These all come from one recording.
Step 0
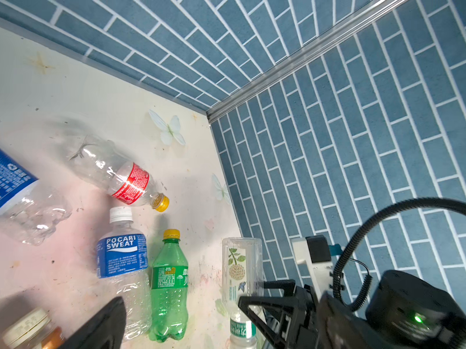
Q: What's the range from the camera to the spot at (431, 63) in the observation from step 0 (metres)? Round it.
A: 0.50 metres
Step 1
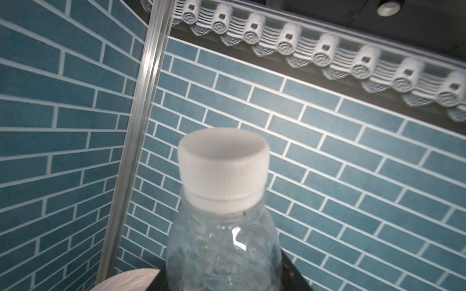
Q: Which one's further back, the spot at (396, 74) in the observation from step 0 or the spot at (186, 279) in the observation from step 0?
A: the spot at (396, 74) in the observation from step 0
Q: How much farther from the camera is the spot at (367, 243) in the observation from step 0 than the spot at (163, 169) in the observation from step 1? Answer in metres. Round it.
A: 0.08 metres
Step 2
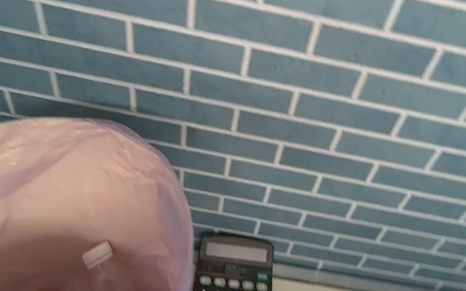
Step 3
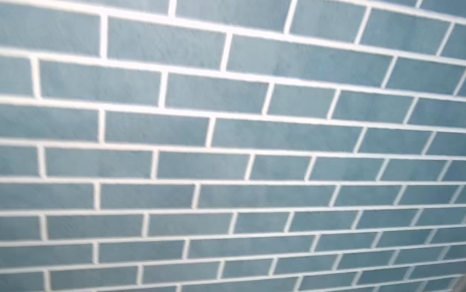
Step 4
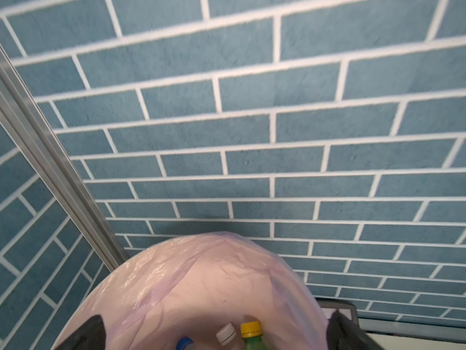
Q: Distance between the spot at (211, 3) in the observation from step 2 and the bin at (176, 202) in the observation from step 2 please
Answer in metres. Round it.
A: 0.18 metres
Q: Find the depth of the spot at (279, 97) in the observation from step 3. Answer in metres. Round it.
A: 0.40 metres
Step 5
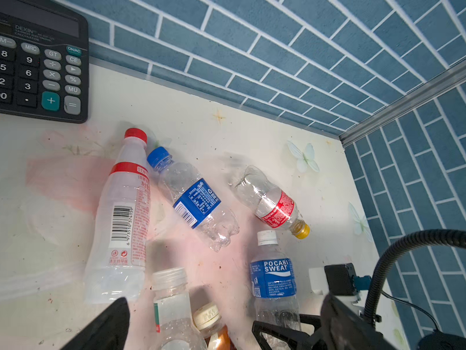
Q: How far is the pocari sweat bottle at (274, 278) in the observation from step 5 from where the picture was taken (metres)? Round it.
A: 0.27 metres
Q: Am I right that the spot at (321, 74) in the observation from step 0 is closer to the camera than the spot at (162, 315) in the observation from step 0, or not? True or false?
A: false
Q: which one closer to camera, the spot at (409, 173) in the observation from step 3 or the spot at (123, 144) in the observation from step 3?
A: the spot at (123, 144) in the observation from step 3
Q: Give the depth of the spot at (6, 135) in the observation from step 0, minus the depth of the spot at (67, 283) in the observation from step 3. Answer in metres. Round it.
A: -0.15 metres
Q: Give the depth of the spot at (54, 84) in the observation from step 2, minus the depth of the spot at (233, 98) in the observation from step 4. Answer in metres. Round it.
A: 0.19 metres
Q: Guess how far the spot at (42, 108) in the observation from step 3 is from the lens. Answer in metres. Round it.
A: 0.30 metres
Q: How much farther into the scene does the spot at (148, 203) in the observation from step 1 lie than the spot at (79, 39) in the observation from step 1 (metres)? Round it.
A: 0.22 metres
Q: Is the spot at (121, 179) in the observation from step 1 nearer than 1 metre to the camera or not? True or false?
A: true
